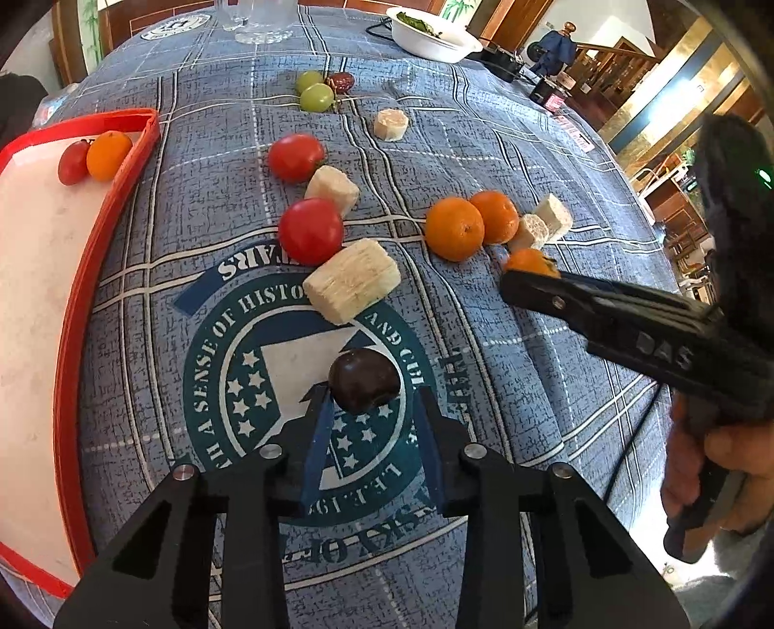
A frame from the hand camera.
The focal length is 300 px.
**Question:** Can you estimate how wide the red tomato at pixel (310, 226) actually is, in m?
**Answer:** 0.030 meters wide.

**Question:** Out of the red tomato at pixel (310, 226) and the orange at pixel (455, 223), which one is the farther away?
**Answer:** The orange, by depth.

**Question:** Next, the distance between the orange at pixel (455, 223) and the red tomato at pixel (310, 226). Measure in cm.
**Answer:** Around 7.6 centimeters.

